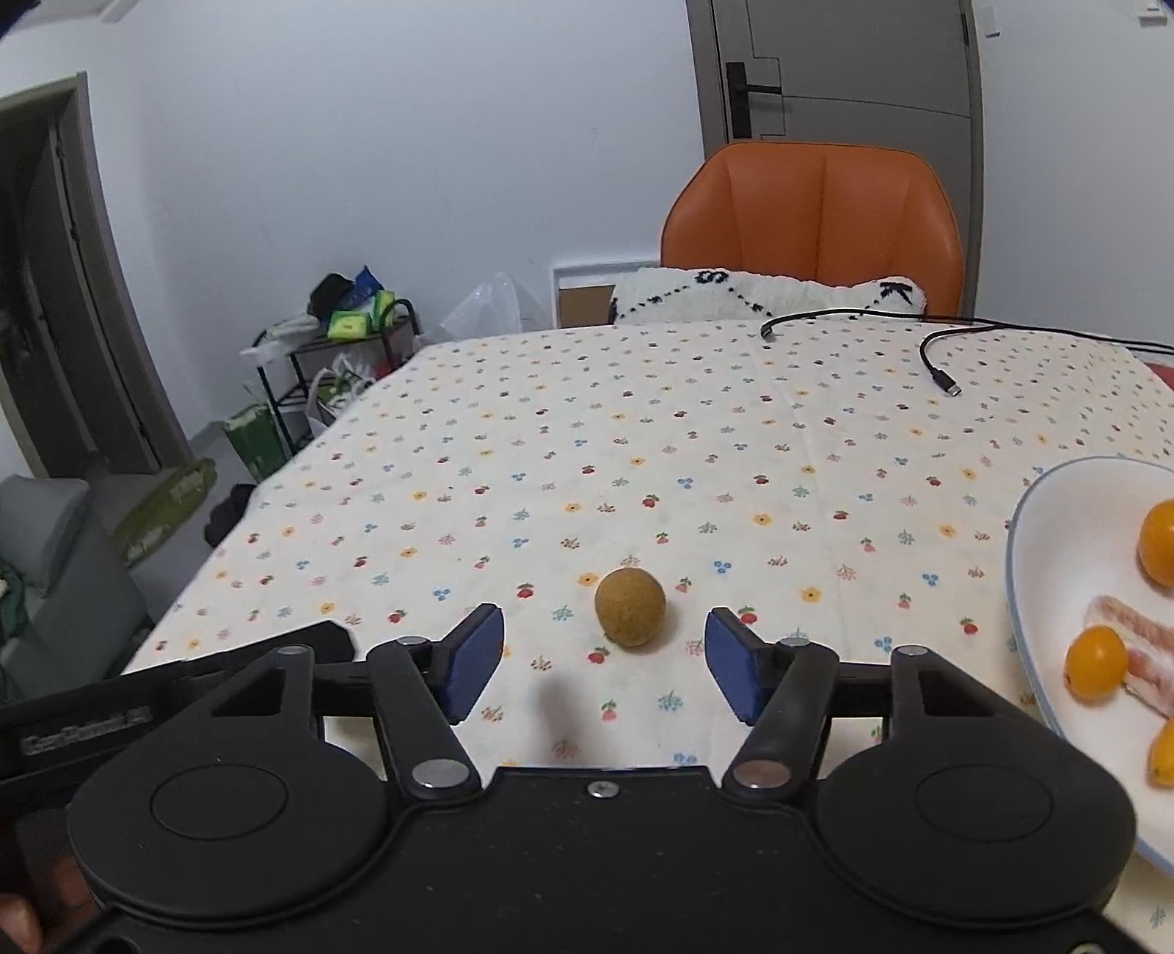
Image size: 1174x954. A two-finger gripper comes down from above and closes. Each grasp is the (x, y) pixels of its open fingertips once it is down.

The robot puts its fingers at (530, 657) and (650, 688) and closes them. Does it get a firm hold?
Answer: No

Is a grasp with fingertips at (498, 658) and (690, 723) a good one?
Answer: No

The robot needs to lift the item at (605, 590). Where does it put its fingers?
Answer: [[569, 629], [698, 611]]

